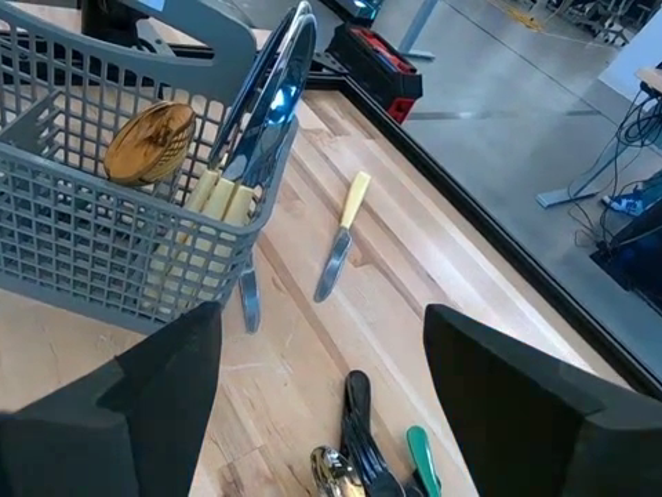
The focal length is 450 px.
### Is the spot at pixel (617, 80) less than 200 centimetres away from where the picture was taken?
no

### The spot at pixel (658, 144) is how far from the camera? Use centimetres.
241.2 centimetres

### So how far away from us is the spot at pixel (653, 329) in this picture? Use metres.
2.109 metres

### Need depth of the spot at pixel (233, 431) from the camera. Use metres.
0.292 metres

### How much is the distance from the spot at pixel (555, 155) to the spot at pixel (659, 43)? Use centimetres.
160.7 centimetres

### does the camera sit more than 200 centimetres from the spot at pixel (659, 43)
yes

